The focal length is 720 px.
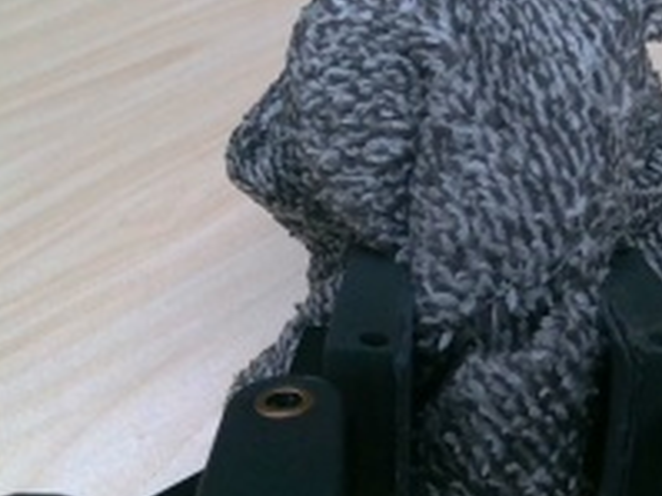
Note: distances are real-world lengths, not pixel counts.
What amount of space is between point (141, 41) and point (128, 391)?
0.453ft

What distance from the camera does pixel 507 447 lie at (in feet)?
0.268

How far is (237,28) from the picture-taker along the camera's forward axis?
270 mm

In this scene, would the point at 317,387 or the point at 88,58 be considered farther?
the point at 88,58

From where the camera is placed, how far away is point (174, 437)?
18.6 cm

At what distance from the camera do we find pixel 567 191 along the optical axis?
8.0 cm

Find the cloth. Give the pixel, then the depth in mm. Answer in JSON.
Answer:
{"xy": [507, 141], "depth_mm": 82}

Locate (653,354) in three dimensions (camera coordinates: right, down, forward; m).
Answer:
(0.034, 0.011, 0.072)

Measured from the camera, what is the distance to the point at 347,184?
94 mm

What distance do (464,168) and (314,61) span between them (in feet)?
0.082

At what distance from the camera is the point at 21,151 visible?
25.2cm

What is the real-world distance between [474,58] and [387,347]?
36 millimetres

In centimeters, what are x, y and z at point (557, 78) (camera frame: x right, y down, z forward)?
(2.6, -1.9, 8.0)

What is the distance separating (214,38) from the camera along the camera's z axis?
0.881 ft

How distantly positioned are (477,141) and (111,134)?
0.625ft

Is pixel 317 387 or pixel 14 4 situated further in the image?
pixel 14 4

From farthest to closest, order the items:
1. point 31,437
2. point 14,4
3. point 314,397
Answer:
point 14,4, point 31,437, point 314,397

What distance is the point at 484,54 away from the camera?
0.273 ft
